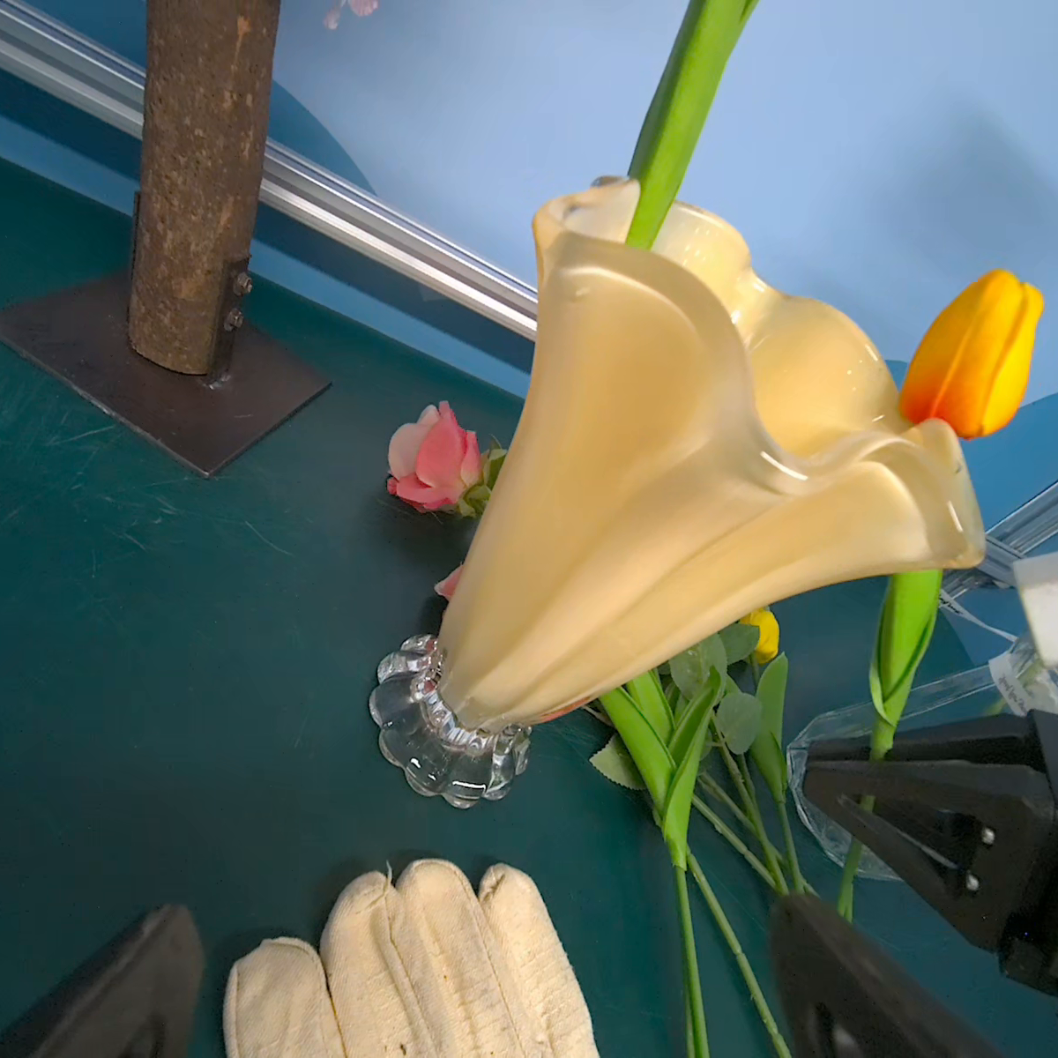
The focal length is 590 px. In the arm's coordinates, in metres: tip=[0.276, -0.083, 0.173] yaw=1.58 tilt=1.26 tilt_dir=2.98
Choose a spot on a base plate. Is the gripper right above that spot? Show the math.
Base plate: at (151, 380)
Where the gripper would land: (274, 1029)
Gap right in the image ≈ -0.133 m
Gap up in the image ≈ 0.274 m
Image right, in the arm's axes = (cos(yaw), sin(yaw)) = (cos(1.58), sin(1.58)) = (-0.009, 1.000)
Image up, in the arm's axes = (-sin(yaw), cos(yaw)) = (-1.000, -0.009)
Move = gap right * image right + gap up * image up = -0.133 * (-0.009, 1.000) + 0.274 * (-1.000, -0.009) = (-0.273, -0.135) m
Goal = tip + move = (0.276, -0.083) + (-0.273, -0.135) = (0.003, -0.218) m
Distance to move = sqrt((-0.273)^2 + (-0.135)^2) = 0.305 m
Lined up (within 0.02 m)? 0.305 >= 0.02, so no
